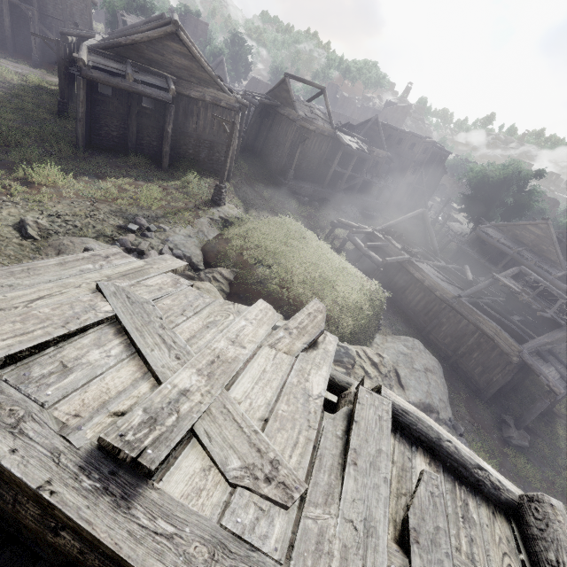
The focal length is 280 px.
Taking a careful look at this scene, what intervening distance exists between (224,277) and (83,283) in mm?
9278

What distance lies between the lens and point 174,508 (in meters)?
1.88

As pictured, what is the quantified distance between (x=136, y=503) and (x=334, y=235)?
2829cm

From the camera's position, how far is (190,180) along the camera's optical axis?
19.1 metres

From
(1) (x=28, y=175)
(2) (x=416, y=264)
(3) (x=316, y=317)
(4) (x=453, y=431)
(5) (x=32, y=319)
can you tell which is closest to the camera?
(5) (x=32, y=319)

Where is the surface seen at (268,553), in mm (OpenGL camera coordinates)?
(-94, -1738, -1826)

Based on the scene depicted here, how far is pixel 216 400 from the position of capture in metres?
2.68

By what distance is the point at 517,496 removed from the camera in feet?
10.3

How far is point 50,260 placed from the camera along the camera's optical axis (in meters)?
3.78

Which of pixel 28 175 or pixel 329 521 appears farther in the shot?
pixel 28 175

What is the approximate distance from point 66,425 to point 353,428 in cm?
241

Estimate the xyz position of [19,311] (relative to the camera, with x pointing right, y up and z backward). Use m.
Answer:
(-2.56, -0.27, -2.75)

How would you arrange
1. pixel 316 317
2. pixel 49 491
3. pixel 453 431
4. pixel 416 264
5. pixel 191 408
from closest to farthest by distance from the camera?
pixel 49 491
pixel 191 408
pixel 316 317
pixel 453 431
pixel 416 264

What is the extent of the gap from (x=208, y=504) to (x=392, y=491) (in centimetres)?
169

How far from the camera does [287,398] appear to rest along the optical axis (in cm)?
309

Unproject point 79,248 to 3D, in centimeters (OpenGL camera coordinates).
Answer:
(-730, 125, -1013)

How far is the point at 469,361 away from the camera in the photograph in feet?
58.7

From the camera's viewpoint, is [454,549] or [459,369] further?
[459,369]

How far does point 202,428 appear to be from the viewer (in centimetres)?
238

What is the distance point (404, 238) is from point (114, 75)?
25.8 metres

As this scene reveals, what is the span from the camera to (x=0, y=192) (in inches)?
447

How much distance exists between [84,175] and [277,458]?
17830mm

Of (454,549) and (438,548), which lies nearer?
(438,548)
